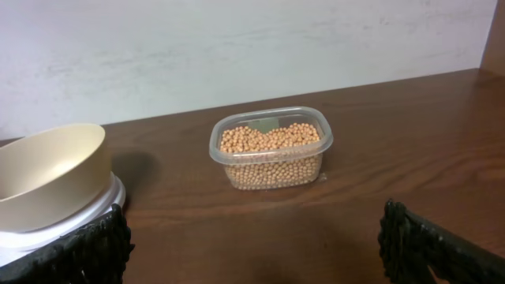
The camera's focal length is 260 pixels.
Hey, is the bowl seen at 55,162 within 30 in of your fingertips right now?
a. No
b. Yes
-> b
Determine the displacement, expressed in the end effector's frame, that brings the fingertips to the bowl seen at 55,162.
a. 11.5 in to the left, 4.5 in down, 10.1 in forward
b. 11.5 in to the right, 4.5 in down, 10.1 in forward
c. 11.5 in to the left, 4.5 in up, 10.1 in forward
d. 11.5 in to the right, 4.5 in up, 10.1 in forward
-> a
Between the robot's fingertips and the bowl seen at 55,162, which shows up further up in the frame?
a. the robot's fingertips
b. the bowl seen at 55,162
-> b
